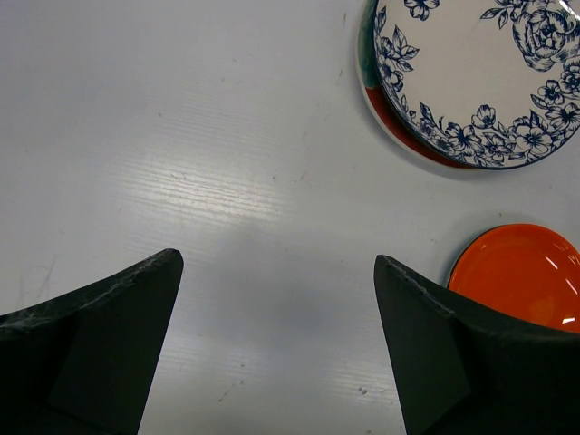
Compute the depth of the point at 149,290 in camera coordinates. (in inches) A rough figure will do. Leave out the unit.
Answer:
5
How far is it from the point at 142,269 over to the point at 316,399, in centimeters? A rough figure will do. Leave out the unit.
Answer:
27
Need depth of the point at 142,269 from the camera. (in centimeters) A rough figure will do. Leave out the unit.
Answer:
12
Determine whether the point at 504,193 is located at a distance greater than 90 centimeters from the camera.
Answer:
No
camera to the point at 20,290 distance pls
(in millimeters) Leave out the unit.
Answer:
300
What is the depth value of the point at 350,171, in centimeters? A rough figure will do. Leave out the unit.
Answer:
34
